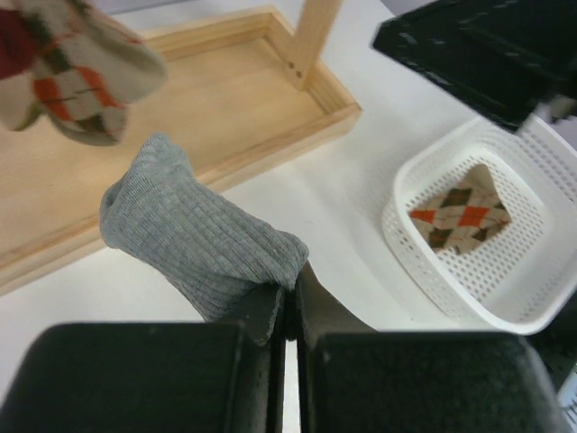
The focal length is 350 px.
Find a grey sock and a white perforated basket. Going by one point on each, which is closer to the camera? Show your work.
Grey sock: pixel (213, 250), depth ~ 11.6 cm
White perforated basket: pixel (511, 283), depth ~ 50.0 cm
Depths: 11.6 < 50.0
Closer: grey sock
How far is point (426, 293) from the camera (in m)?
0.450
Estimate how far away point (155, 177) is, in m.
0.129
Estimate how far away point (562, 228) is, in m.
0.556
